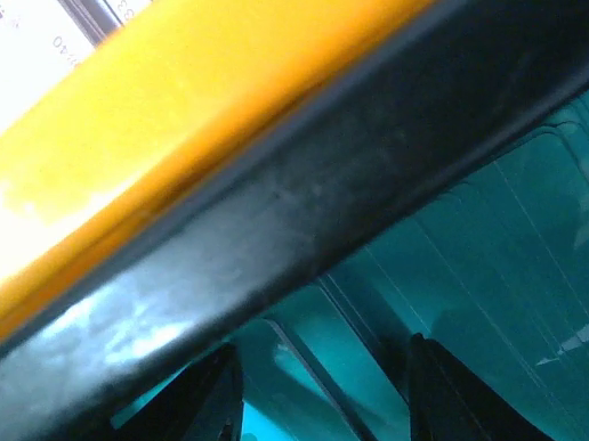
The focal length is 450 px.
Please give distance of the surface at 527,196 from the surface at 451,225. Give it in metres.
0.016 metres
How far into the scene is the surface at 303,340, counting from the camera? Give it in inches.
3.8 inches
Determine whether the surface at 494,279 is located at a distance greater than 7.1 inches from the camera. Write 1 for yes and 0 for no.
0
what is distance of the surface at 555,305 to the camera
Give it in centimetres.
8.9 centimetres
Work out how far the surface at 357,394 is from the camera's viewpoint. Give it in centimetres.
9.7 centimetres
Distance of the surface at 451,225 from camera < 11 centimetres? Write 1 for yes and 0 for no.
1
